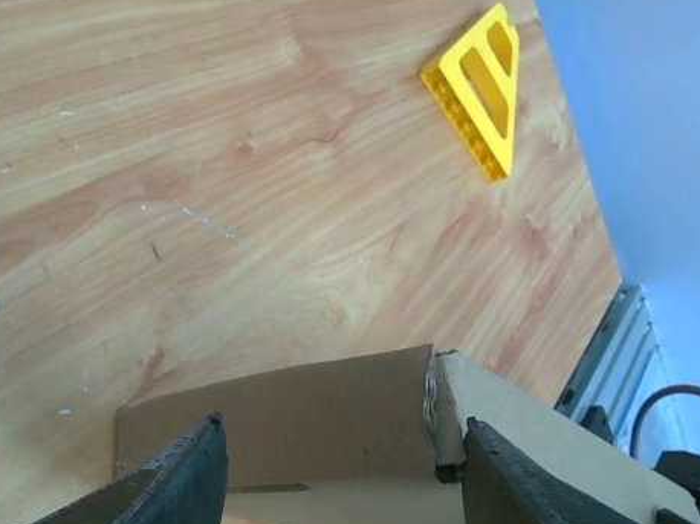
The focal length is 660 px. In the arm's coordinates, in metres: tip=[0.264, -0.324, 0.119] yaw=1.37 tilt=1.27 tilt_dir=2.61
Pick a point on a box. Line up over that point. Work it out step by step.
Box: pixel (347, 425)
Going straight down, the gripper lands at: (100, 455)
Gap right in the picture ≈ 0.020 m
Gap up in the picture ≈ 0.005 m
Picture right, in the arm's axes = (cos(yaw), sin(yaw)) = (cos(1.37), sin(1.37)) = (0.199, 0.980)
Picture up, in the arm's axes = (-sin(yaw), cos(yaw)) = (-0.980, 0.199)
Move = gap right × picture right + gap up × picture up = 0.020 × (0.199, 0.980) + 0.005 × (-0.980, 0.199) = (-0.001, 0.021) m
New position = tip + move = (0.264, -0.324) + (-0.001, 0.021) = (0.263, -0.303) m
Distance to move = √((-0.001)² + 0.021²) = 0.021 m
Already lined up (within 0.02 m)? 0.021 ≥ 0.02, so no
